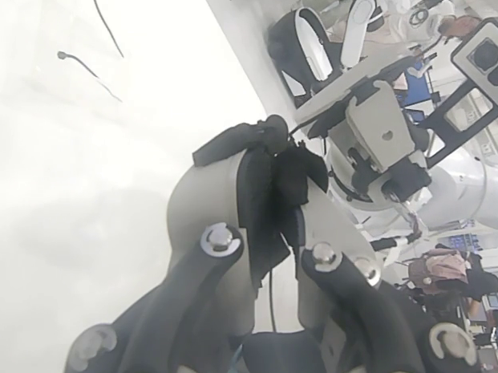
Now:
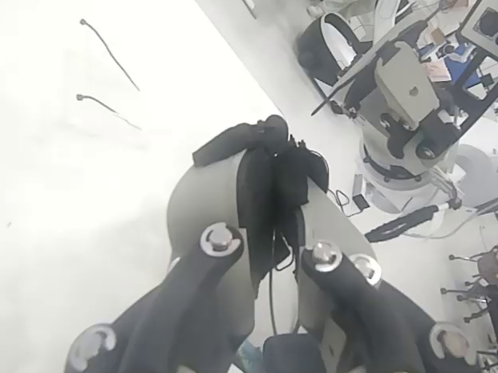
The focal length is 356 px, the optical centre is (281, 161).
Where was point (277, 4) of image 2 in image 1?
out of view
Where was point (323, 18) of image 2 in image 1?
[298, 12]
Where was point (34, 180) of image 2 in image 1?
out of view
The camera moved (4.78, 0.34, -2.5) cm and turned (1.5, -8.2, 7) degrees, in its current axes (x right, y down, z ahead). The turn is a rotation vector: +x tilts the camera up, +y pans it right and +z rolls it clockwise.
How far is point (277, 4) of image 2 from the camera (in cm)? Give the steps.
Same point in image 1: out of view, so can't triangulate
Estimated depth ≈ 250.5 cm
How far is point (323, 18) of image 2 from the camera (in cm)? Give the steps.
Same point in image 1: (298, 12)
Lens distortion: small
With the camera's turn undone = (298, 12) rotated by (-1.5, 8.2, -7) degrees = (331, 17)
Parallax in x = 331 - 323 = 8 px, too small to triangulate
Estimated depth ≈ 236.0 cm
